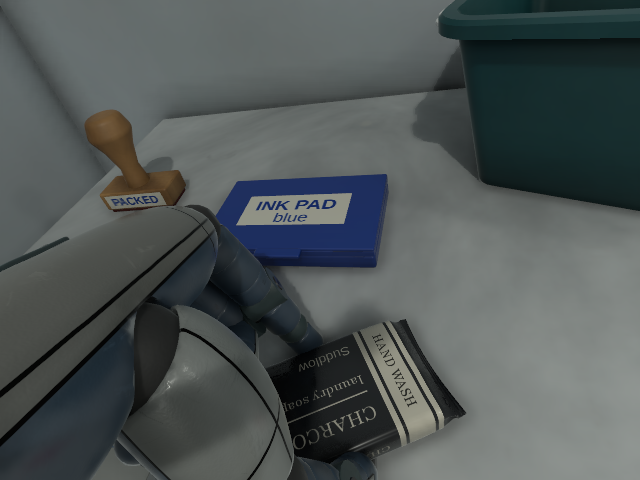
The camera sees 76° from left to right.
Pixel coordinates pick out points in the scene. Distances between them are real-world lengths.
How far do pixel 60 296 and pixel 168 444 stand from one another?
0.108 feet

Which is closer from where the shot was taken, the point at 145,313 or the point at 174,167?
the point at 145,313

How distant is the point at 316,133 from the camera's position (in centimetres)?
36.6

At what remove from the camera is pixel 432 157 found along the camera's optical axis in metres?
0.300

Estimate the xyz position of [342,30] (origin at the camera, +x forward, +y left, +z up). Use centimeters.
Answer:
(36.9, -2.0, 18.9)

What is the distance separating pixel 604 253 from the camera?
205 millimetres

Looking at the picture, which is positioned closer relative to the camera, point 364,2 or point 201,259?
point 201,259

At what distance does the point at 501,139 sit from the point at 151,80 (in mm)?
376

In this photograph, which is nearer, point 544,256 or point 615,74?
point 615,74

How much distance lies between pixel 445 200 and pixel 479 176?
0.093ft

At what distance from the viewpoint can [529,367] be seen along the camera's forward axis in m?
0.169

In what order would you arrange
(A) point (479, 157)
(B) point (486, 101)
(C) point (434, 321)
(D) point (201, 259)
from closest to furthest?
1. (D) point (201, 259)
2. (C) point (434, 321)
3. (B) point (486, 101)
4. (A) point (479, 157)

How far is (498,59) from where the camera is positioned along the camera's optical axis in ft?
0.654

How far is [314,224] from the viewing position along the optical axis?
9.59 inches

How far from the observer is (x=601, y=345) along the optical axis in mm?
170

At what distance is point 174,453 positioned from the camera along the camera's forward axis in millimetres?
76

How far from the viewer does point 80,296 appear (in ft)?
0.224

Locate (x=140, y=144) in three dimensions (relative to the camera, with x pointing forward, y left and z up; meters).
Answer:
(0.428, 0.188, 0.100)

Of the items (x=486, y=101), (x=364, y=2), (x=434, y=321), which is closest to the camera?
(x=434, y=321)

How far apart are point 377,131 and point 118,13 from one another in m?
0.286

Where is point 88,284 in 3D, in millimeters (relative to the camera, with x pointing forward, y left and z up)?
(71, 40, -8)

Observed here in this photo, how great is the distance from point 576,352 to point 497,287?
4.4 cm

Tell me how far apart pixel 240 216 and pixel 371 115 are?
0.174 meters
